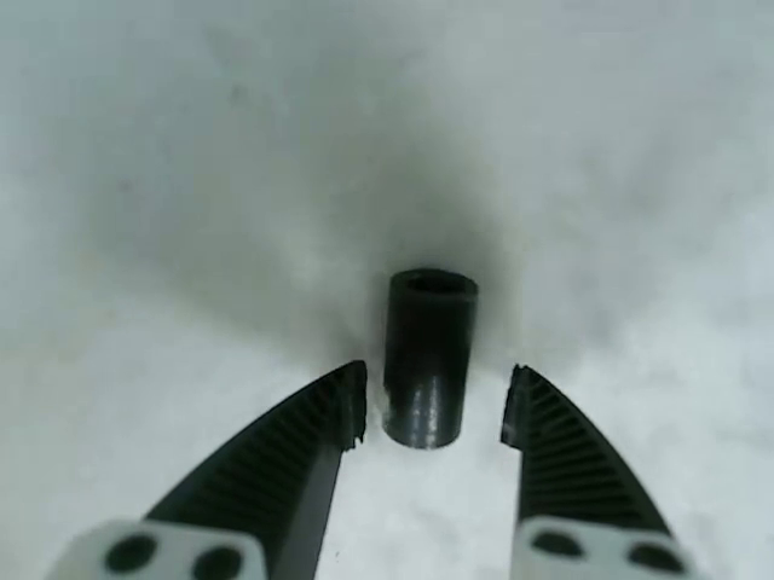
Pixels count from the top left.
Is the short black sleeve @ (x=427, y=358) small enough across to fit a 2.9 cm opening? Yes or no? Yes
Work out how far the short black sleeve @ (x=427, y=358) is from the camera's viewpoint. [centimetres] Around 10.8 cm.
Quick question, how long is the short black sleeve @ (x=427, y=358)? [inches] It's about 1.5 in long.
